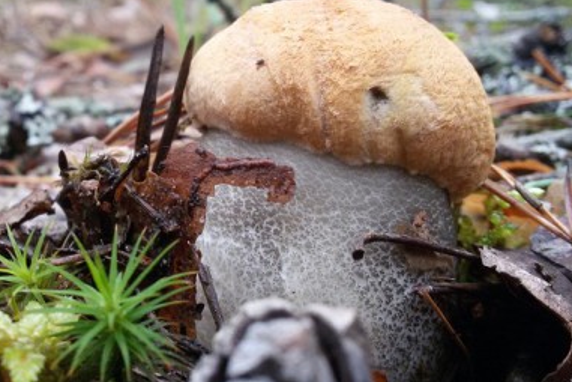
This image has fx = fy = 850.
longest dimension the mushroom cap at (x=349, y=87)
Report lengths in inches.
2.3

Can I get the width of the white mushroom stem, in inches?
1.9

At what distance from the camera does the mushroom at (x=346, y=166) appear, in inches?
6.6

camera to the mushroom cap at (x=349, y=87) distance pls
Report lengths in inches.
6.3

